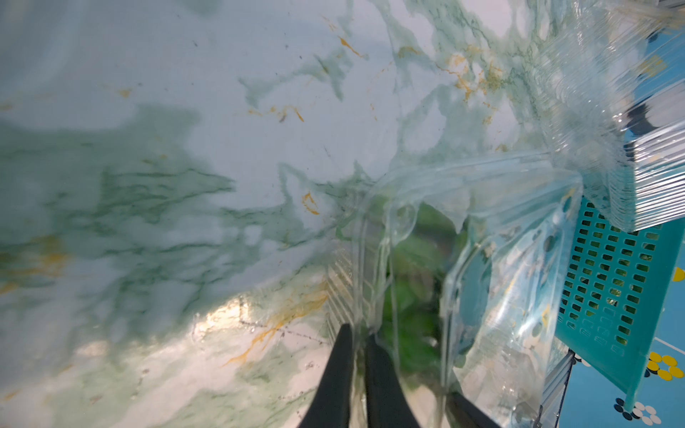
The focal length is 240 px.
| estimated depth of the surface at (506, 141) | 22 cm |
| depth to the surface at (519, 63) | 21 cm |
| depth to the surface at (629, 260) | 26 cm |
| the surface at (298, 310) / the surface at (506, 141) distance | 22 cm |
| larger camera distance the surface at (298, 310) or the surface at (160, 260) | The surface at (298, 310) |
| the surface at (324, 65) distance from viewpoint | 11 cm |
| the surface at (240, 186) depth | 10 cm |
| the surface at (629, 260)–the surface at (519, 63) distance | 24 cm |
